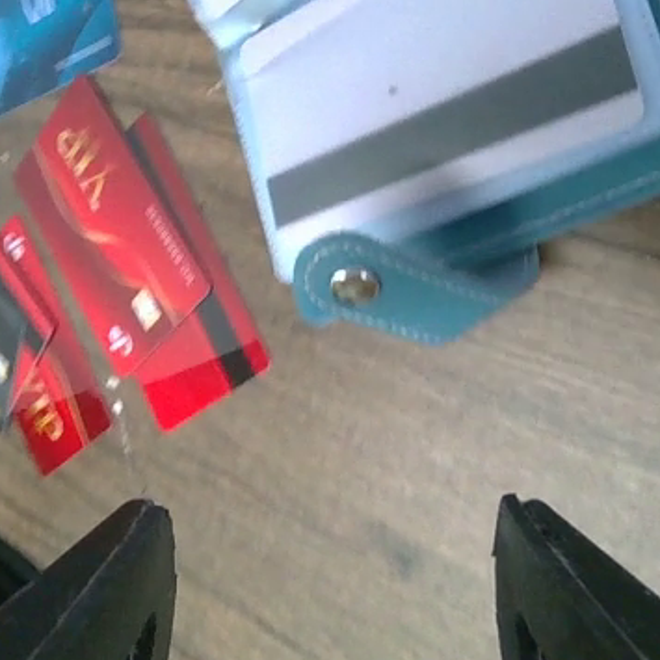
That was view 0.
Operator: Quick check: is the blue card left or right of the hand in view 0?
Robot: Left
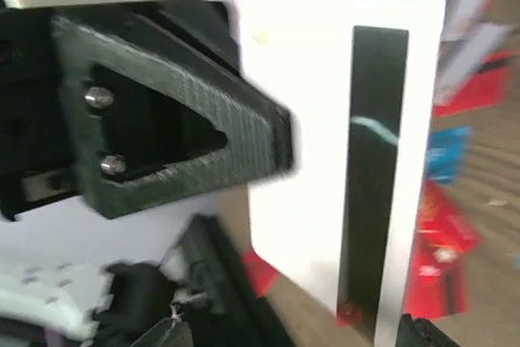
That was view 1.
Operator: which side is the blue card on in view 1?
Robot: Right
